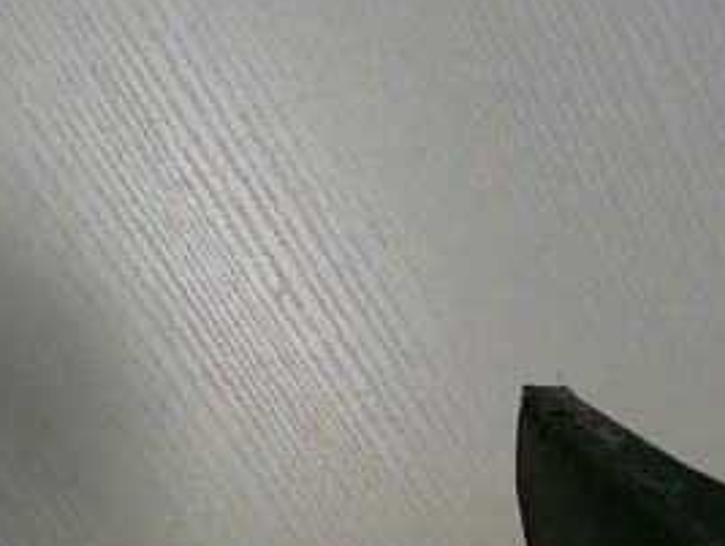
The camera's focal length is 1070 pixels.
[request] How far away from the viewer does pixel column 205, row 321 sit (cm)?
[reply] 27.2 centimetres.
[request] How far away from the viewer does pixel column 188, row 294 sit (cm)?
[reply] 27.0 centimetres.
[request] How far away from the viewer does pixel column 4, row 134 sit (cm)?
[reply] 25.0 centimetres.
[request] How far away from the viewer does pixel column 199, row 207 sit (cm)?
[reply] 26.9 centimetres.
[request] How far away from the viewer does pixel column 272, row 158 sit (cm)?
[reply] 27.6 centimetres.
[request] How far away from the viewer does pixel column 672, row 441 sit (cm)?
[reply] 32.7 centimetres.
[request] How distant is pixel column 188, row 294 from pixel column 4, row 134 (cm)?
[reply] 6.0 centimetres.
